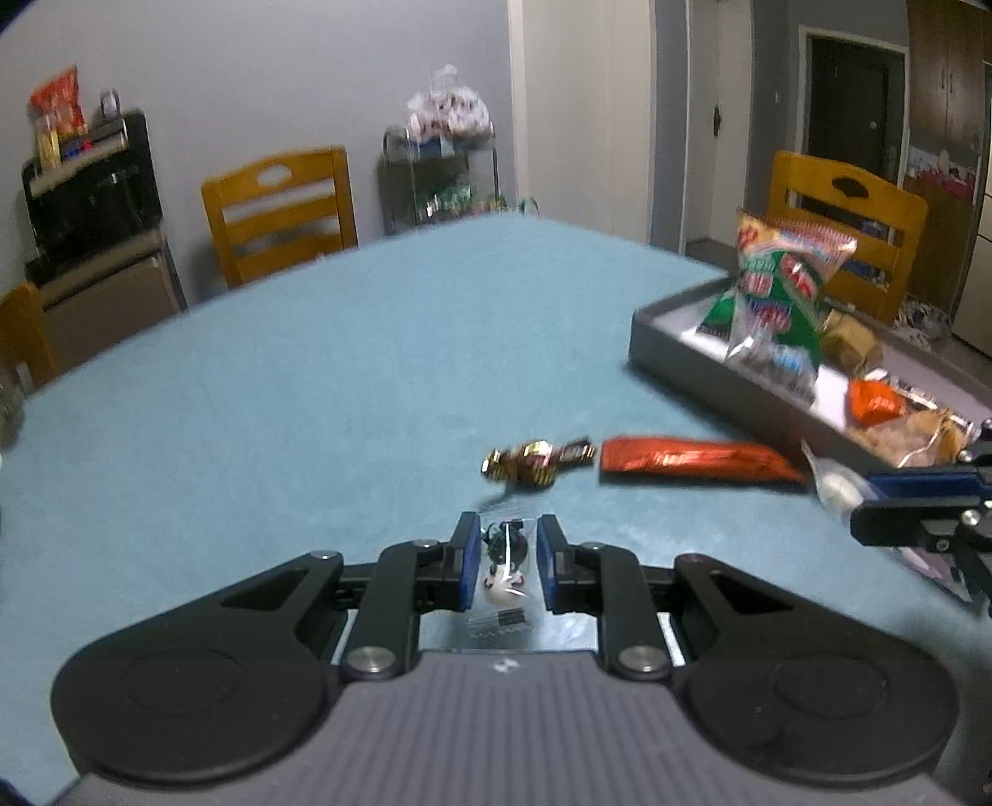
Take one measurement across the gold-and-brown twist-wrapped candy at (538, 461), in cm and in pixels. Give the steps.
Actual span ≈ 2.7 cm
Opposite edges: (537, 439), (540, 490)
Apparent span = sqrt((540 - 537)^2 + (490 - 439)^2) = 51 px
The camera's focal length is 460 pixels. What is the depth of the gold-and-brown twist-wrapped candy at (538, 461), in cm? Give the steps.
Distance from the camera = focal length * actual span / apparent span = 460 * 2.7 / 51 = 24.4 cm
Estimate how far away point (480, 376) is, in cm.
32.4
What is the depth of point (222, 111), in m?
0.925
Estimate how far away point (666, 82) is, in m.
1.832
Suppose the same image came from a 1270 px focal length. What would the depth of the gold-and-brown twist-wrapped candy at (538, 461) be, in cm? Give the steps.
Distance from the camera = focal length * actual span / apparent span = 1270 * 2.7 / 51 = 67.2 cm
